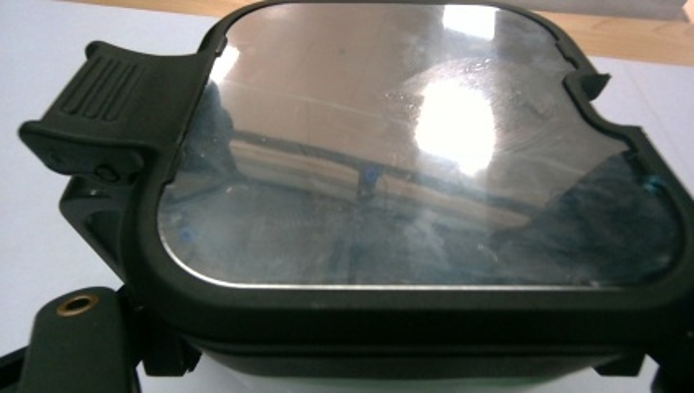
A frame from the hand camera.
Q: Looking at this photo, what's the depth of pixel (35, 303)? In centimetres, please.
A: From the viewpoint of this photo, pixel (35, 303) is 13.3 cm away.
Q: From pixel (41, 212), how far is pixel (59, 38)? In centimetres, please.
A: The Euclidean distance from pixel (41, 212) to pixel (59, 38) measures 16.3 cm.
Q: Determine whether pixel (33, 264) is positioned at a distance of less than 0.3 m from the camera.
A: yes
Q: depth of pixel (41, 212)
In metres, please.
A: Pixel (41, 212) lies at roughly 0.159 m from the camera.
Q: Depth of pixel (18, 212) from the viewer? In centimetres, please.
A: From where the picture was taken, pixel (18, 212) is about 15.9 cm away.
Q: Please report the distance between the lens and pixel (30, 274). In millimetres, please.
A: In this image, the depth of pixel (30, 274) is roughly 140 mm.
